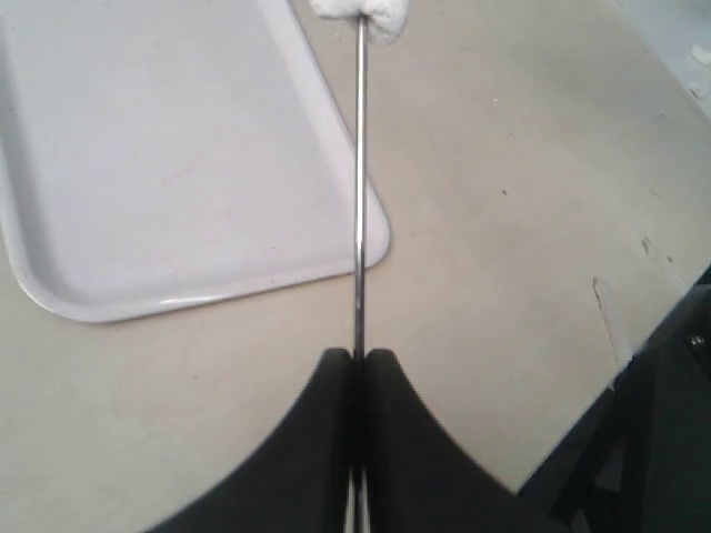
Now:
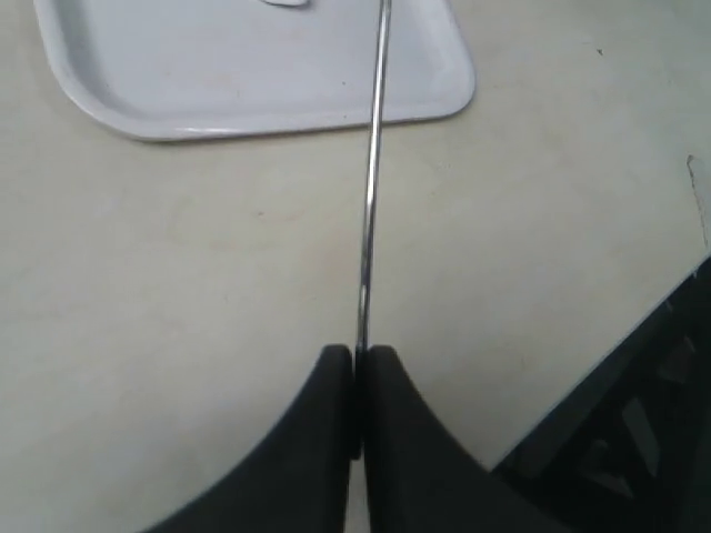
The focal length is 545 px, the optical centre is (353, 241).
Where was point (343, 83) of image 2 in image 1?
[273, 249]
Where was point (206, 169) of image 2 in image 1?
[146, 342]
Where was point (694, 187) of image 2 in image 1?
[602, 306]
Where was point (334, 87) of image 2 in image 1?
[265, 253]
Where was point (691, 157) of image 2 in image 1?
[596, 279]
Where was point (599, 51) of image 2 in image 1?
[504, 192]
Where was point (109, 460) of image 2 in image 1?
out of view
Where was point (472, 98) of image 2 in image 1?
[390, 247]
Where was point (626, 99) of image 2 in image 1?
[531, 233]
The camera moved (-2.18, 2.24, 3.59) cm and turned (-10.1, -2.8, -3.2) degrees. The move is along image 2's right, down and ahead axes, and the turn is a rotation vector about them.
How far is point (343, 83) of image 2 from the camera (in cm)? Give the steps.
Match in image 1: (273, 249)
Lens distortion: small
Without the rotation = (273, 249) rotated by (10.1, 2.8, 3.2) degrees = (302, 149)
Shift in y = 149 - 83 = 66 px
Pixels from centre = 149 - 241 = -92 px
Depth = (focal length * move down - pixels from centre * move ahead) / shift = (545 * 2.24 - (-92) * 3.59) / 66 = (1220.8 - (-330.28)) / 66 = 1551.08 / 66 = 23.5 cm
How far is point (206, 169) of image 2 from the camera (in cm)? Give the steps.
Match in image 1: (146, 342)
Lens distortion: small
Without the rotation = (146, 342) rotated by (10.1, 2.8, 3.2) degrees = (176, 233)
Shift in y = 233 - 169 = 64 px
Pixels from centre = 233 - 241 = -8 px
Depth = (focal length * move down - pixels from centre * move ahead) / shift = (545 * 2.24 - (-8) * 3.59) / 64 = (1220.8 - (-28.72)) / 64 = 1249.52 / 64 = 19.5 cm
